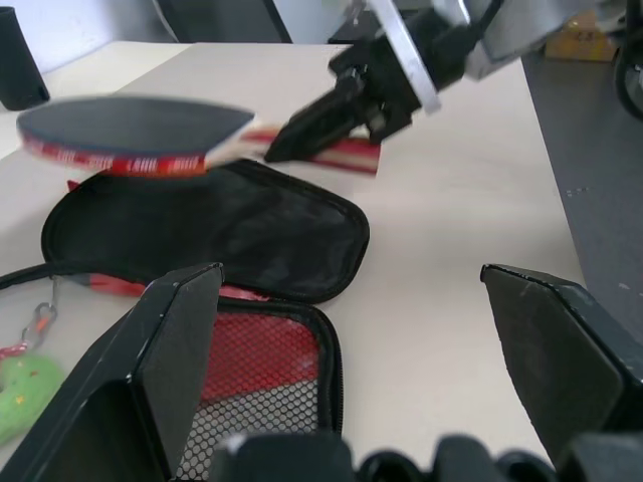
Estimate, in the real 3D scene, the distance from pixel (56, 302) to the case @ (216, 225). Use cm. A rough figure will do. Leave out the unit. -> 13
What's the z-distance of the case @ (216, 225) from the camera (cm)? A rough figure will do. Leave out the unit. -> 33
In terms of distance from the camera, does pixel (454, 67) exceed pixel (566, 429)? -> yes
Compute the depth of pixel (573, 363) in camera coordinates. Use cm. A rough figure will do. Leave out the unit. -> 7
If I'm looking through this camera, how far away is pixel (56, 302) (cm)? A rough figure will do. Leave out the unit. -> 28
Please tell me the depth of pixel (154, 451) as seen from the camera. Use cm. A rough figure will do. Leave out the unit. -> 6
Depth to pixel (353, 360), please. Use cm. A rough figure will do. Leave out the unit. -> 24
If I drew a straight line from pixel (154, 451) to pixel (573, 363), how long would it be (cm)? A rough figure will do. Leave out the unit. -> 7
